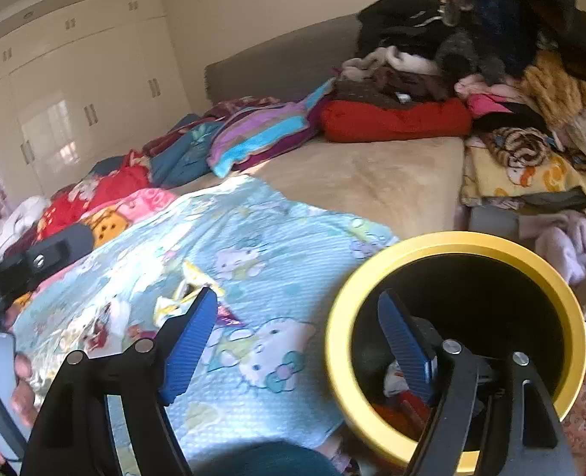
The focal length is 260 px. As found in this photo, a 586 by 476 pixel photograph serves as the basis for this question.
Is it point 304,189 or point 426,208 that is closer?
point 426,208

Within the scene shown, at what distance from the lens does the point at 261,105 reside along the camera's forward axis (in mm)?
1350

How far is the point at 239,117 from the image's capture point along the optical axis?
868mm

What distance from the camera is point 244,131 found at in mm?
806

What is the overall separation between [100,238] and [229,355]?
0.572 metres

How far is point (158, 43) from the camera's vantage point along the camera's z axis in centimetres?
214.4

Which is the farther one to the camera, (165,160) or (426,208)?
(165,160)

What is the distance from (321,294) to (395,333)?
0.211 m

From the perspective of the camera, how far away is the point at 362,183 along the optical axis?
0.533 m

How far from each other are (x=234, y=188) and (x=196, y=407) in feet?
1.830

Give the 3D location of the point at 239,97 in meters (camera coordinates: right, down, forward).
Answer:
(-0.431, -1.110, 1.851)

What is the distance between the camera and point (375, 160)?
2.067 feet

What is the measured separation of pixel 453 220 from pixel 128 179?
1.103m

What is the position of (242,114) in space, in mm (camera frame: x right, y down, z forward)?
(-188, -453, 879)

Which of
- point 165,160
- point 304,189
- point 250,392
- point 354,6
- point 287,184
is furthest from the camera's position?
point 354,6

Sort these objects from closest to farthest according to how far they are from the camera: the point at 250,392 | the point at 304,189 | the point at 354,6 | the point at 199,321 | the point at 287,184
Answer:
the point at 199,321 < the point at 250,392 < the point at 304,189 < the point at 287,184 < the point at 354,6

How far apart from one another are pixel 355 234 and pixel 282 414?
26.5cm

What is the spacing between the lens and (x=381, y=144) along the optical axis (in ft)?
2.402

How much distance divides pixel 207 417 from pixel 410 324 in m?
0.220

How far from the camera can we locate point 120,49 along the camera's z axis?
183.8 centimetres

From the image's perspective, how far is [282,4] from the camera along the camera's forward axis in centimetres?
137.6

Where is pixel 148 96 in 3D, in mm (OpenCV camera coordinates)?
(-1630, -1558, 2306)

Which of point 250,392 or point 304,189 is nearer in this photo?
point 250,392
